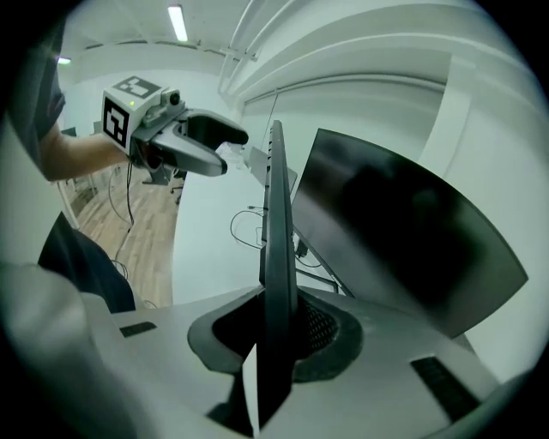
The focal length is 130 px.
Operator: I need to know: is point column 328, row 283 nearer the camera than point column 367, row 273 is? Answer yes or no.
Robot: No
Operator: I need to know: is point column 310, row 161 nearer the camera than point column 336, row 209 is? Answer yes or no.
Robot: No
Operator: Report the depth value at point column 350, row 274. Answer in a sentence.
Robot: In camera coordinates, point column 350, row 274 has a depth of 12.5 inches.
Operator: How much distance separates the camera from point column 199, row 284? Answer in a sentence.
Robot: As far as I can tell, point column 199, row 284 is 13.9 inches from the camera.
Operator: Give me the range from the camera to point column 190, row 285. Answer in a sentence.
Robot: The camera depth at point column 190, row 285 is 13.4 inches.
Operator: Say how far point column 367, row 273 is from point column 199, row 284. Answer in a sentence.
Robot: The segment joining point column 367, row 273 and point column 199, row 284 has a length of 18.8 inches.
